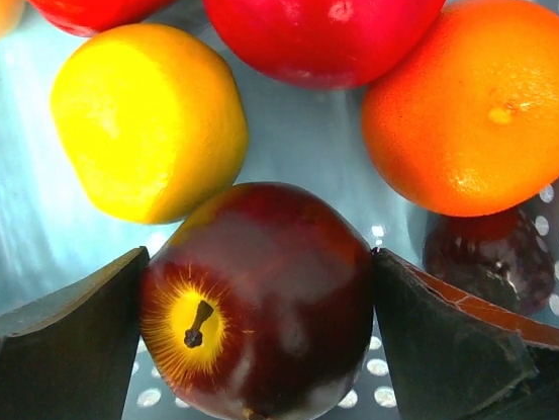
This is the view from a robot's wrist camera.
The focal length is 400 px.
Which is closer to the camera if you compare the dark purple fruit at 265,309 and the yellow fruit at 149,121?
dark purple fruit
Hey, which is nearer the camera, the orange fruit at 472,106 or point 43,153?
orange fruit at 472,106
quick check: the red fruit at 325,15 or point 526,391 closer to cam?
point 526,391
